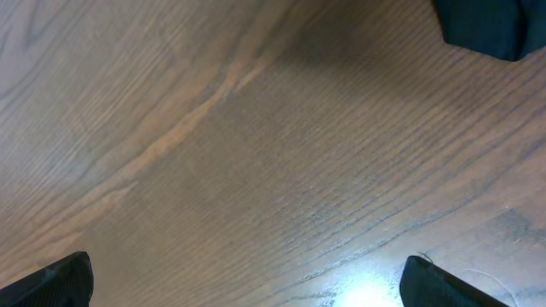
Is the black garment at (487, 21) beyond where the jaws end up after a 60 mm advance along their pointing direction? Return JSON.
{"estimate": true}
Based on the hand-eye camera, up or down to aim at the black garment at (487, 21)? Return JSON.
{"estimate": "up"}
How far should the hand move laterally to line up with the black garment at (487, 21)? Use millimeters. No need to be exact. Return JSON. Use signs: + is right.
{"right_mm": 142}
